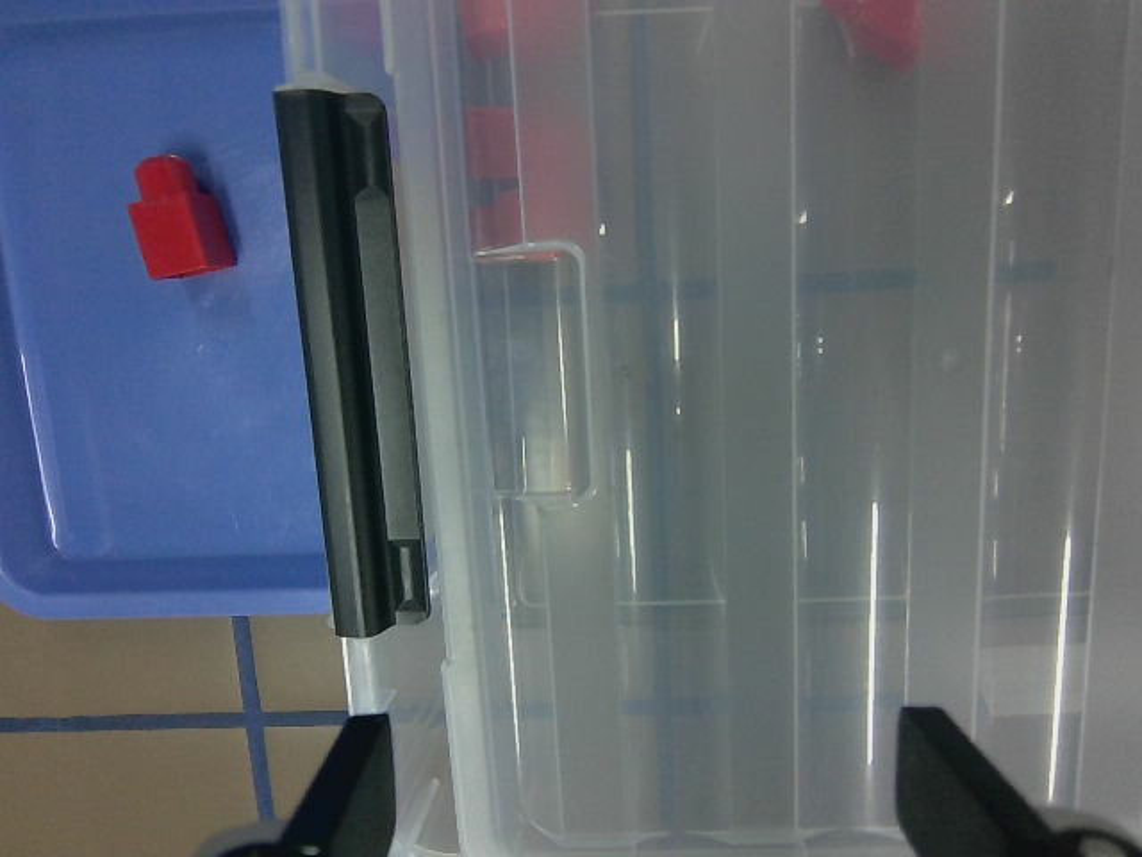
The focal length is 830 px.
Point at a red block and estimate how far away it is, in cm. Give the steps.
Location: (175, 218)
Endpoints: (158, 157), (193, 273)
Size in pixels = √((193 − 158)² + (273 − 157)²) = 121 px
Actual size ≈ 5.8 cm
Depth = focal length × actual size / size in pixels = 830 × 5.8 / 121 = 39.8 cm
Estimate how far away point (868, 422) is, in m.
0.44
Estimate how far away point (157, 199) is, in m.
0.41
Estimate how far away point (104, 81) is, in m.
0.42
